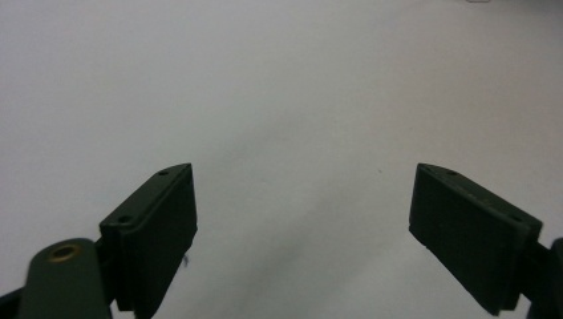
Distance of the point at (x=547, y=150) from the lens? Approximately 0.19 metres.
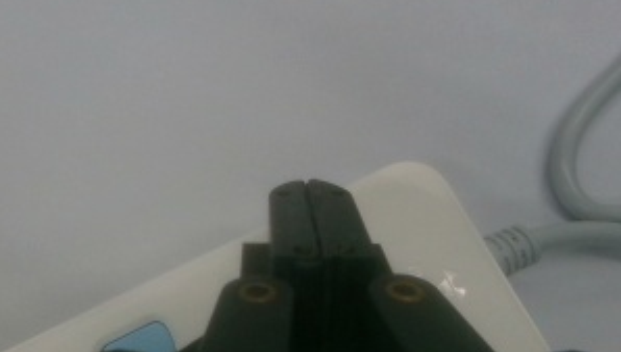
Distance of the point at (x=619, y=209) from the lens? Approximately 0.16 metres.
